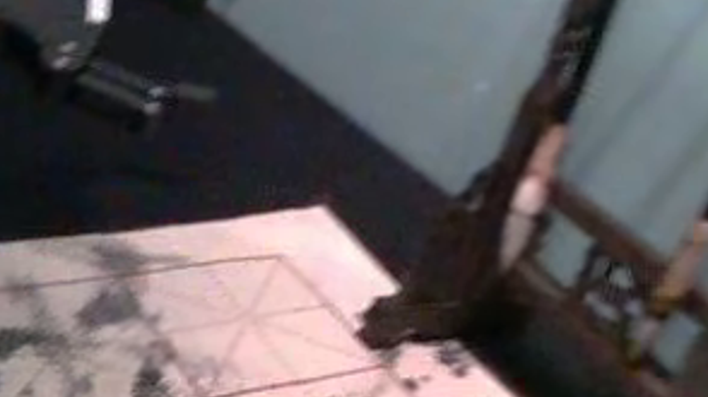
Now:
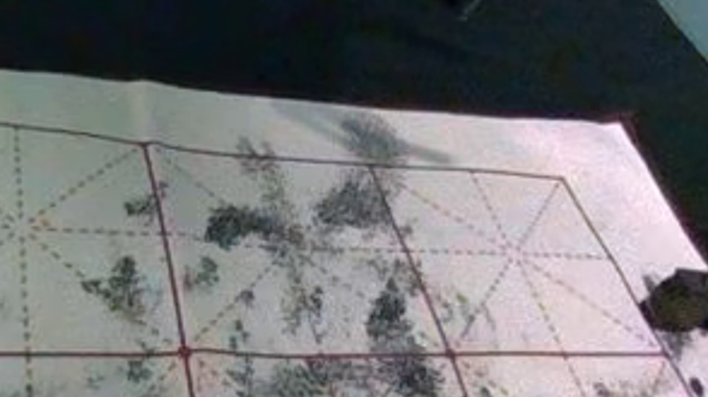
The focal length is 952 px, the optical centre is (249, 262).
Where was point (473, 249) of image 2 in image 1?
[213, 321]
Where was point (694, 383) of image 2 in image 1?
[408, 382]
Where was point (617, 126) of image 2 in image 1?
[318, 208]
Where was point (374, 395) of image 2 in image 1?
out of view
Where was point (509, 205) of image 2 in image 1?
[239, 283]
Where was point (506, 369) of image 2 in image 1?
out of view
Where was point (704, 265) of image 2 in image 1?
[394, 291]
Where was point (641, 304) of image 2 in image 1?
[358, 334]
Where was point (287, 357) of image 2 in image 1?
out of view
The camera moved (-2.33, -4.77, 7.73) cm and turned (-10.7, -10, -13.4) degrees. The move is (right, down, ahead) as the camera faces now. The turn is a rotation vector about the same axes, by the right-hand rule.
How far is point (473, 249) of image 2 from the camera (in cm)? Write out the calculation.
Match in image 1: (213, 321)
Lens distortion: small
Without the rotation = (213, 321) rotated by (10.7, 10, 13.4) degrees = (387, 153)
Parallax in y = 153 - 249 = -96 px
Pixels from centre = 153 - 262 = -109 px
Depth = (focal length × move down - pixels from centre × move ahead) / parallax = (952 × (-4.77) - (-109) × 7.73) / (-96) = (-4541.04 - (-842.57)) / (-96) = -3698.47 / (-96) = 38.5 cm
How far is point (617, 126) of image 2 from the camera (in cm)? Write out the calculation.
Match in image 1: (318, 208)
Lens distortion: small
Without the rotation = (318, 208) rotated by (10.7, 10, 13.4) degrees = (525, 61)
Parallax in x = 525 - 617 = -92 px
Pixels from centre = 525 - 249 = 276 px
Depth = (focal length × move right - pixels from centre × move ahead) / parallax = (952 × (-2.33) - 276 × 7.73) / (-92) = (-2218.16 - 2133.48) / (-92) = -4351.64 / (-92) = 47.3 cm
